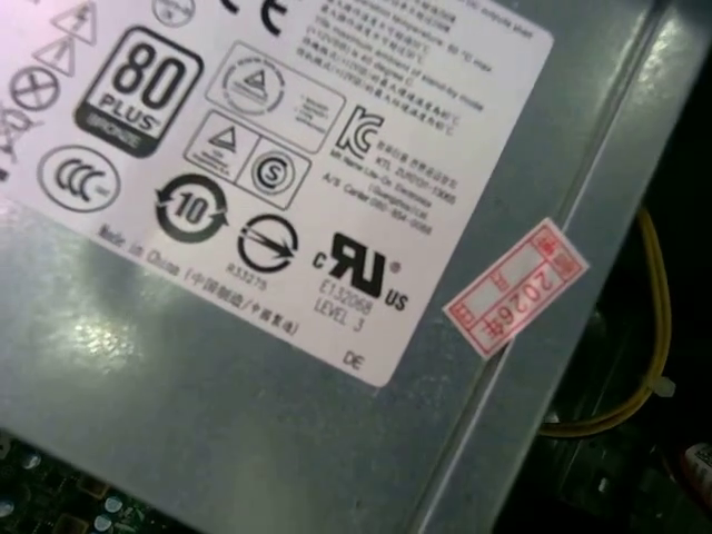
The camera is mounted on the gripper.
Compare the depth of pixel 601,511 and pixel 120,99; which is closer to the camera?

pixel 120,99

Pixel 189,171 is less than 0.096 m from camera, true? (Y/N)

Y

Estimate how far from the lens pixel 692,512 is.

about 0.196 m

I'd like the distance from the camera to pixel 630,335.

about 0.203 m

Can you measure pixel 692,512 to pixel 630,254?

about 0.122 m

Taking 0.3 m as the threshold, is pixel 630,254 beyond it from the camera? (Y/N)

N

How far into the scene is pixel 673,342, counting from the camera?

about 0.184 m

